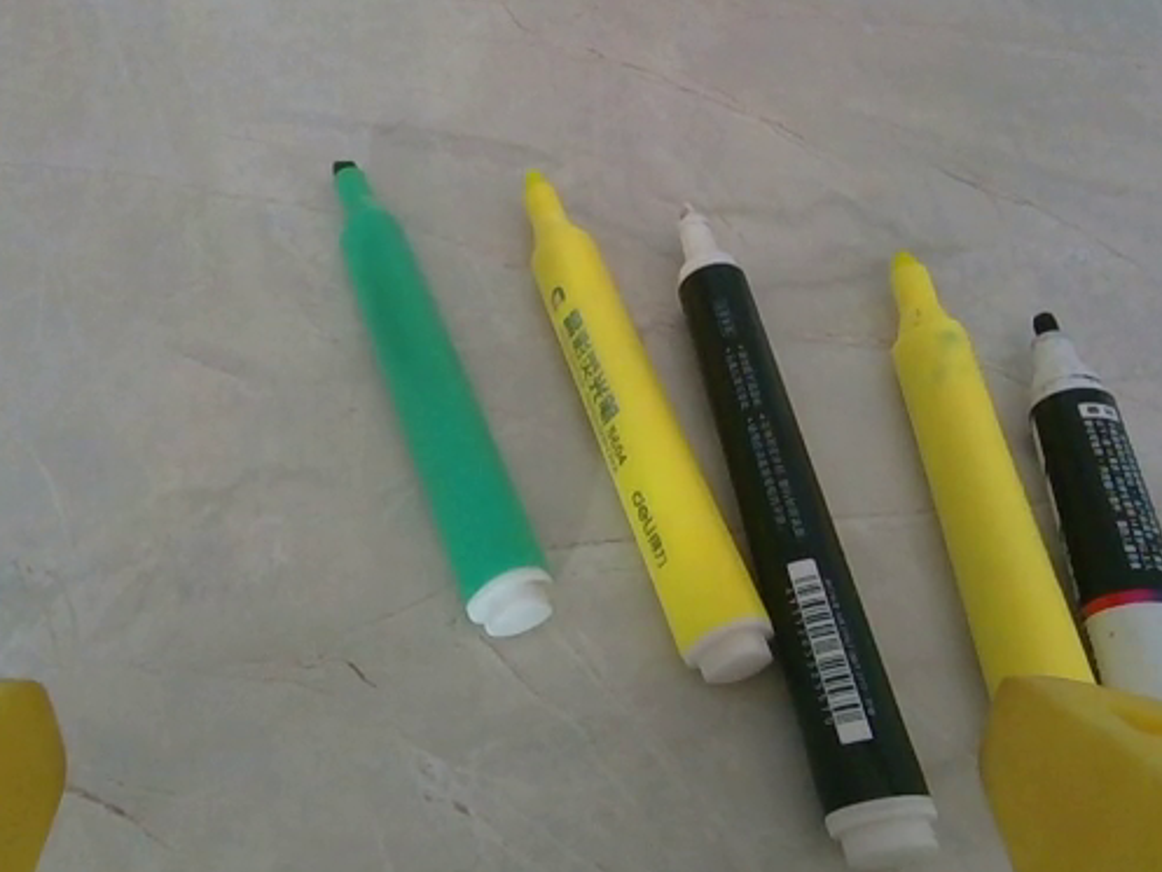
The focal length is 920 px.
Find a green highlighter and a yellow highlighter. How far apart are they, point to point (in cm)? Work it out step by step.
Green highlighter: pixel (440, 407), depth ≈ 16.9 cm
Yellow highlighter: pixel (634, 431), depth ≈ 16.6 cm
Difference in the image plane ≈ 3.6 cm
Depth difference = 16.9 - 16.6 = 0.3 cm
Total distance = sqrt(difference in the image plane^2 + depth difference^2) = sqrt(3.6^2 + 0.3^2) = 3.6 cm
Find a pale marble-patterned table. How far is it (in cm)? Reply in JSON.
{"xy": [129, 291], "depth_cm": 20.5}
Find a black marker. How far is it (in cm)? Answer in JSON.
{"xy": [805, 548], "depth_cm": 15.2}
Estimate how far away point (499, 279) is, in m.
0.208
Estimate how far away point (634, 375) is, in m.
0.173
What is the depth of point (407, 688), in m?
0.151
